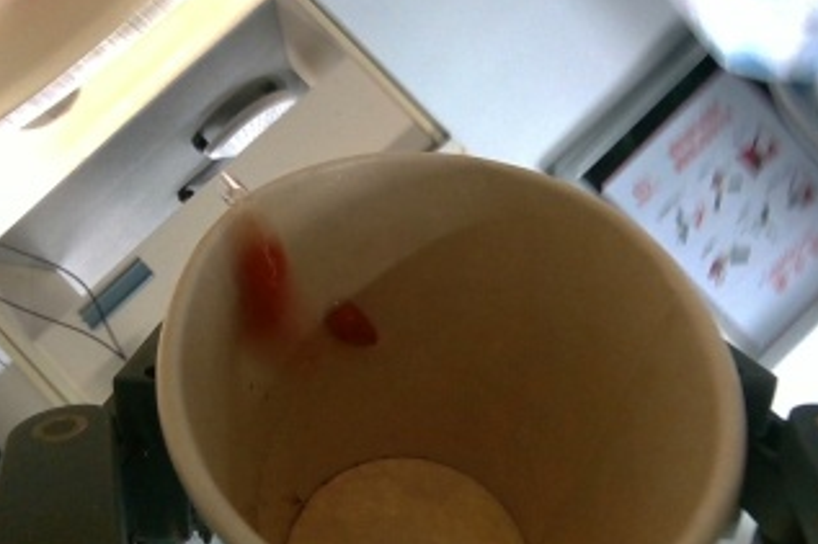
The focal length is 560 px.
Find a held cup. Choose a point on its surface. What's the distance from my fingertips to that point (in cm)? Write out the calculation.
Where the fingertips would meet: pixel (411, 311), depth ≈ 11.2 cm
Held cup: pixel (545, 357), depth ≈ 10.8 cm
Ahead = object depth - fingertip depth = 10.8 - 11.2 = -0.4 cm
Right of the fingertips ≈ 2.6 cm
Down from the fingertips ≈ 0.9 cm
Straight-line distance = √(ahead² + right² + down²) = √((-0.4)² + 2.6² + 0.9²) = 2.8 cm
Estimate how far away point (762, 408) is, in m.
0.071
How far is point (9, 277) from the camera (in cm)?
160.3
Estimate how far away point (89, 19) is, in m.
0.141
